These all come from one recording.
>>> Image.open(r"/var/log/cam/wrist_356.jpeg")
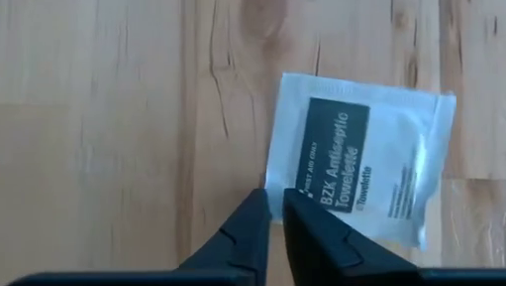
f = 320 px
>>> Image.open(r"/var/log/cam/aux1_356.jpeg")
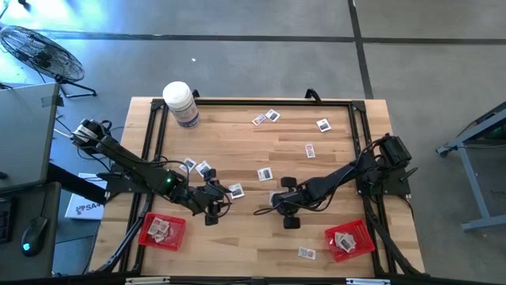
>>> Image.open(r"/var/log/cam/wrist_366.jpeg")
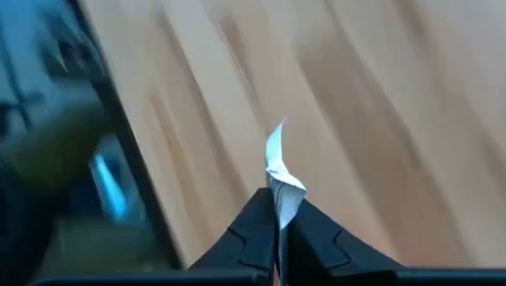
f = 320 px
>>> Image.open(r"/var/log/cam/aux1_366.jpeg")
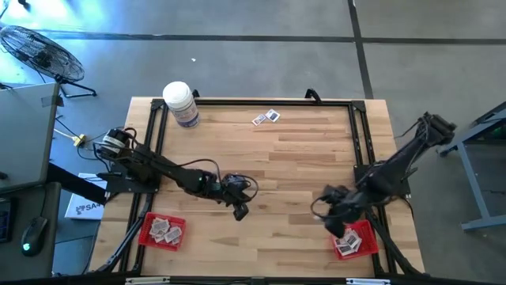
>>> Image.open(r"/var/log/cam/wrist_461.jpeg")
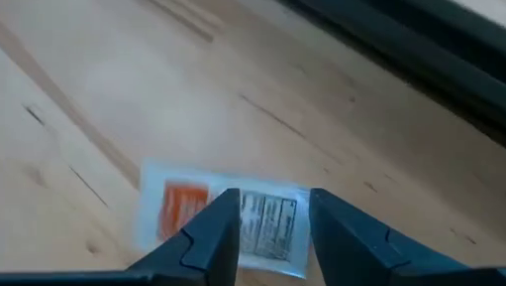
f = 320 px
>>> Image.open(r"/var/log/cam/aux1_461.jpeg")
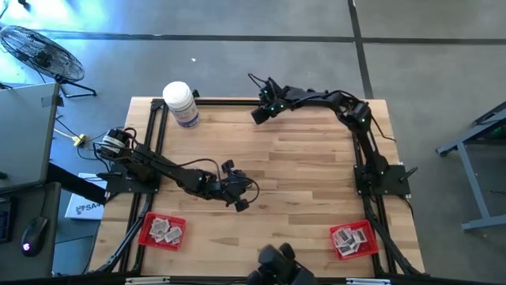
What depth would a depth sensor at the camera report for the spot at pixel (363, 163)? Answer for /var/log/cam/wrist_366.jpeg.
The camera is 23.4 centimeters from the spot at pixel (363, 163).
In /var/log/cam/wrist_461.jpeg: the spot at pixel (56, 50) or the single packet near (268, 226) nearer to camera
I'd say the single packet near (268, 226).
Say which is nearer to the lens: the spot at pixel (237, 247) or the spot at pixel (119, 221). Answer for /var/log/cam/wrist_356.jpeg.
The nearer one is the spot at pixel (237, 247).
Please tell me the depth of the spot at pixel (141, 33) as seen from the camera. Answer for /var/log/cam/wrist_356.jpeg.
10.4 centimeters, roughly.
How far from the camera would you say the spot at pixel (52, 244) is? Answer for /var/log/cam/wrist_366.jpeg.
Somewhere near 68.3 centimeters.
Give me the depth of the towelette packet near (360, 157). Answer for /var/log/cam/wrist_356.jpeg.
10.3 centimeters from the camera.
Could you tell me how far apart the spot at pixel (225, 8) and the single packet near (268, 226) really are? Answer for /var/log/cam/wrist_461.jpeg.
About 8.9 centimeters, straight-line.
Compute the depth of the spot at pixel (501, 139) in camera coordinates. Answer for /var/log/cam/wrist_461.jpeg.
It's 10.0 centimeters away.
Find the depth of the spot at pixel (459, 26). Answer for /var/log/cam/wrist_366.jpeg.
I'd say 20.5 centimeters.
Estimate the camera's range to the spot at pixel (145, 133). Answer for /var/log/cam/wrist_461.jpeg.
Approximately 13.7 centimeters.
